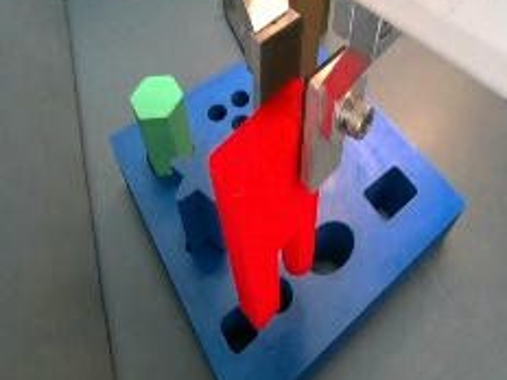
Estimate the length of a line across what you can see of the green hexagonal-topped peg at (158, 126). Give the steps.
Physical size: about 3.6 cm
Edges: (140, 132), (186, 118)
Size in pixels = sqrt((186 - 140)^2 + (132 - 118)^2) = 48 px
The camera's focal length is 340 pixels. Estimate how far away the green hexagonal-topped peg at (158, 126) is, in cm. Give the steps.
Depth = focal length * physical size / size in pixels = 340 * 3.6 / 48 = 25.5 cm
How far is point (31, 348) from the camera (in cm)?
23.2
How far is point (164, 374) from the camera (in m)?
0.275
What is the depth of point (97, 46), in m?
0.449
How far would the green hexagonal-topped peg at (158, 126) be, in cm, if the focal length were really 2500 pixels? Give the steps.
Depth = focal length * physical size / size in pixels = 2500 * 3.6 / 48 = 187.5 cm
